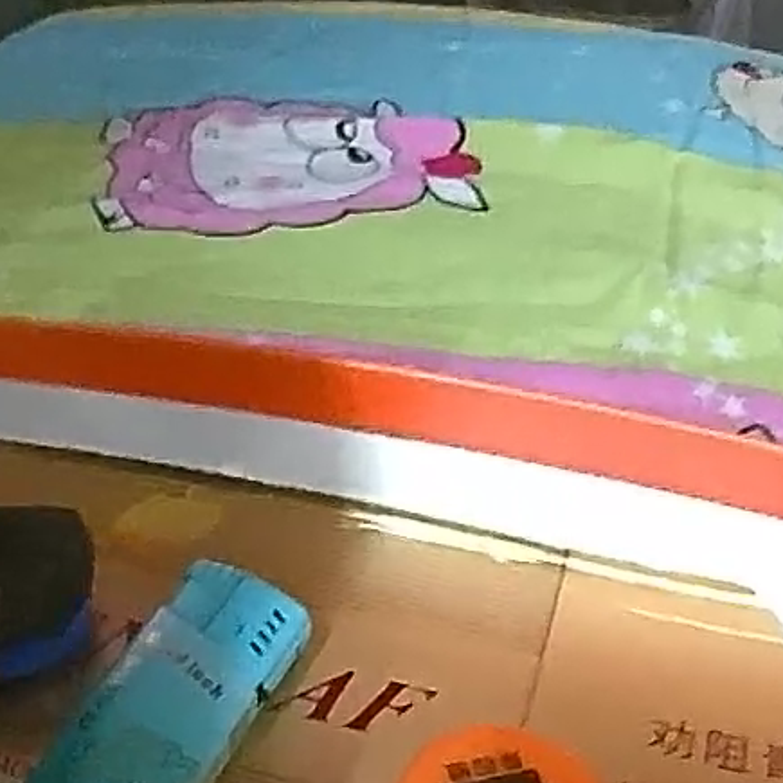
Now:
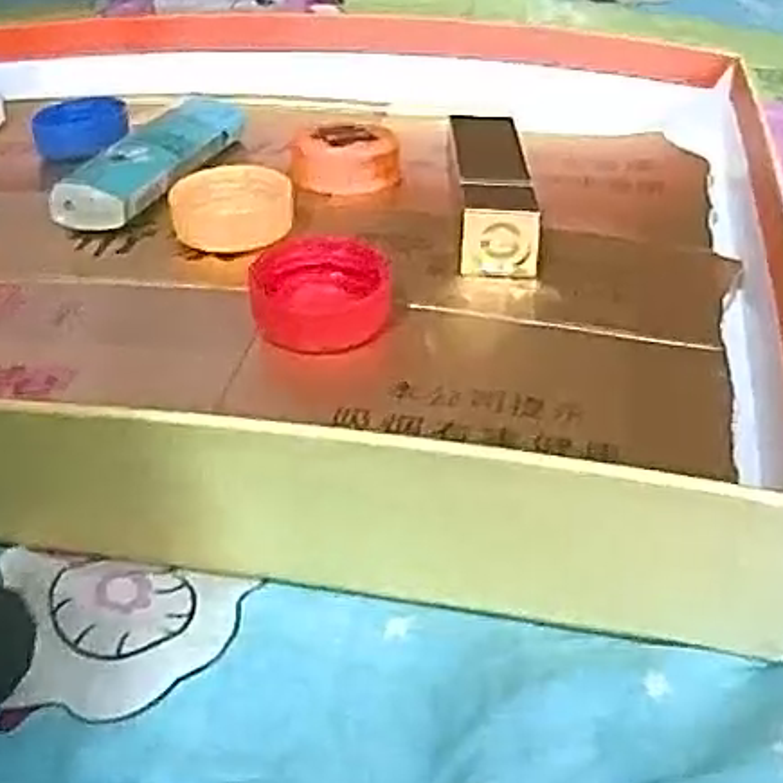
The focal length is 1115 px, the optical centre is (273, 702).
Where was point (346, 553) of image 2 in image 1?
out of view
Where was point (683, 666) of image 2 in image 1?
out of view
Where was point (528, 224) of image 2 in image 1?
out of view
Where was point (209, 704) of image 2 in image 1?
out of view
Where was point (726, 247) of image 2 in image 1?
out of view
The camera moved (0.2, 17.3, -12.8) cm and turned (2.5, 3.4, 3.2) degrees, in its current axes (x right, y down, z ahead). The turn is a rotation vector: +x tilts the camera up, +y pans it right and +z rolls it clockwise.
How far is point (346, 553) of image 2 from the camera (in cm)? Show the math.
In image 1: out of view, so can't triangulate
Estimated depth ≈ 17.6 cm
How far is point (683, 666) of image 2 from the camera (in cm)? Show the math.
In image 1: out of view, so can't triangulate
Estimated depth ≈ 16.7 cm
